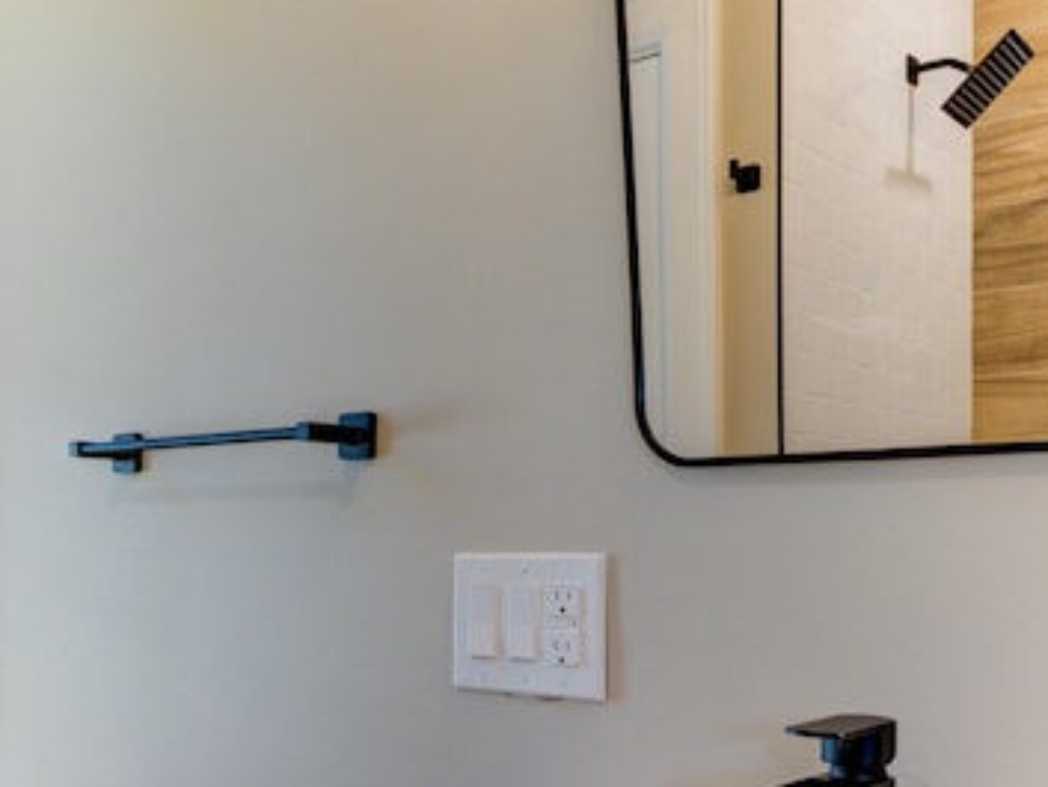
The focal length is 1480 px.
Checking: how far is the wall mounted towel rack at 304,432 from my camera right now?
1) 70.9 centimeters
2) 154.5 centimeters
2)
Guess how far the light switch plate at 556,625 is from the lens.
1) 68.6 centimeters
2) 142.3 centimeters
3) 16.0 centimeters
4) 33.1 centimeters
2)
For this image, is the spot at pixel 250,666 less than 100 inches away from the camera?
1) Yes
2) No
1)
